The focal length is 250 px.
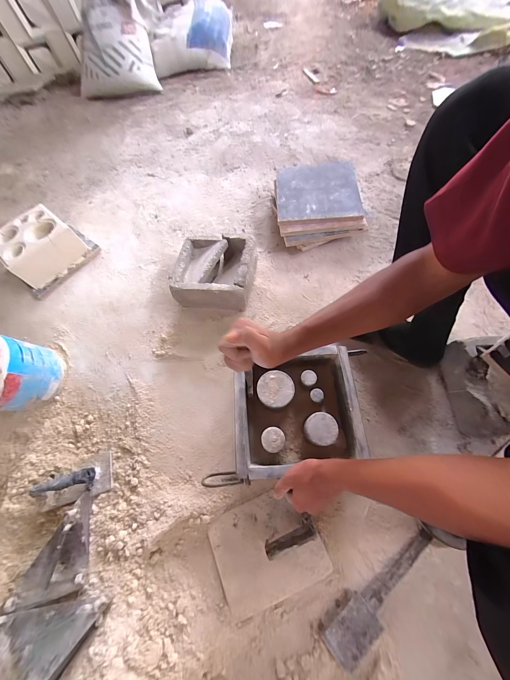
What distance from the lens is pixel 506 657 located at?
0.184 m

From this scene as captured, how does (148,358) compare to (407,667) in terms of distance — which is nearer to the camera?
(407,667)

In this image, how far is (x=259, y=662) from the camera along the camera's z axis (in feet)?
1.398

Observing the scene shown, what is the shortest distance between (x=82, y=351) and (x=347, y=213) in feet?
2.812

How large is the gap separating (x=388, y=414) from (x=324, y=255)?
1.626 feet

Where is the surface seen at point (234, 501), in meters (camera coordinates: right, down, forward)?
(-0.044, 0.345, 0.527)

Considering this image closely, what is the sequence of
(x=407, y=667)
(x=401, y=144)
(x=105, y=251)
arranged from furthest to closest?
(x=401, y=144)
(x=105, y=251)
(x=407, y=667)

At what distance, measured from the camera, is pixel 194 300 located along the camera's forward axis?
2.300ft

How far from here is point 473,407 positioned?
0.511m

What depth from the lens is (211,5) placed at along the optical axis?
1.346m

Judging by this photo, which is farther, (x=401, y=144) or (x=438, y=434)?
(x=401, y=144)

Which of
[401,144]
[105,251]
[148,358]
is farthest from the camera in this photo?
[401,144]

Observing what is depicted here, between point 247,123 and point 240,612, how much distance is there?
161.9 centimetres

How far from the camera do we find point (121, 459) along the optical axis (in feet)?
1.904

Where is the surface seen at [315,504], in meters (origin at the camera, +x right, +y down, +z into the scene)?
(0.100, 0.272, 0.407)

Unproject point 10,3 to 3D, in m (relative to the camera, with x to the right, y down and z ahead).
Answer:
(-1.077, -1.485, 1.090)

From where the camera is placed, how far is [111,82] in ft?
3.722

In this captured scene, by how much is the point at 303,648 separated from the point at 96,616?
0.359 metres

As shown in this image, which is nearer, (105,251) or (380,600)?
(380,600)

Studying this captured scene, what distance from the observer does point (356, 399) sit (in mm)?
479

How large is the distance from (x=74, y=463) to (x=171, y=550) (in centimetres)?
30.4

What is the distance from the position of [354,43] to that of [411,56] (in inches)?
17.13

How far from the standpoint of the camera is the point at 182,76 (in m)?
1.302
